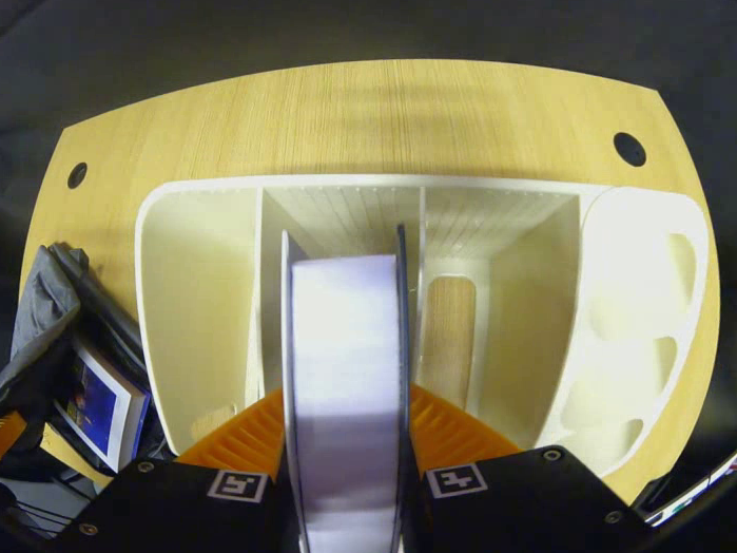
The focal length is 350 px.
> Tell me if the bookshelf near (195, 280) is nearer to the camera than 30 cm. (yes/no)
Yes
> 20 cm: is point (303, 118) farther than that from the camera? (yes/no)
Yes
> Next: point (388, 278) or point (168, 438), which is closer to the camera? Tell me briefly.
Point (388, 278) is closer to the camera.
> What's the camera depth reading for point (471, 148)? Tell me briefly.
Depth: 31.7 cm.
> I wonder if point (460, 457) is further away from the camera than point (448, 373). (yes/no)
No
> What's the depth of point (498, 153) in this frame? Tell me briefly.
Somewhere near 31.3 cm.
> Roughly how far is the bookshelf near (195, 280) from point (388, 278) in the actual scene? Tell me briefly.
About 17.7 cm, straight-line.
